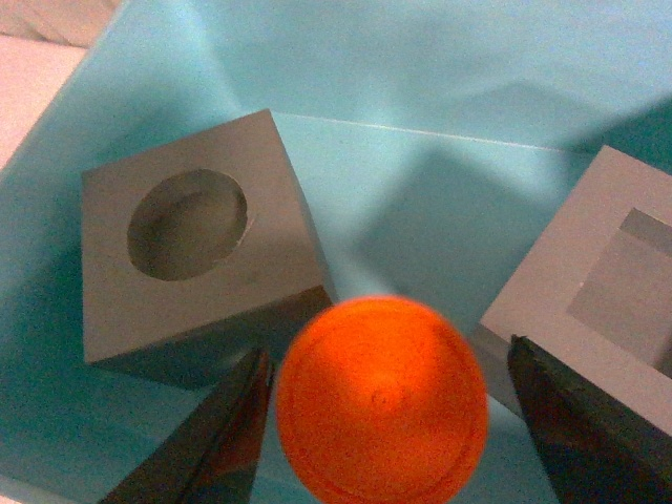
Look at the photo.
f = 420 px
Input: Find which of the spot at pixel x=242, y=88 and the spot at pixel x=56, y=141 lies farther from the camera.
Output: The spot at pixel x=242, y=88.
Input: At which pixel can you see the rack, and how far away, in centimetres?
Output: Rack not visible.
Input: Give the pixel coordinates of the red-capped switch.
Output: Red-capped switch not found.
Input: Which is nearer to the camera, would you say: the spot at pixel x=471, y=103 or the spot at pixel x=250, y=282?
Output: The spot at pixel x=250, y=282.
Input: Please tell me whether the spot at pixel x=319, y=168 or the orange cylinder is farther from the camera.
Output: The spot at pixel x=319, y=168.
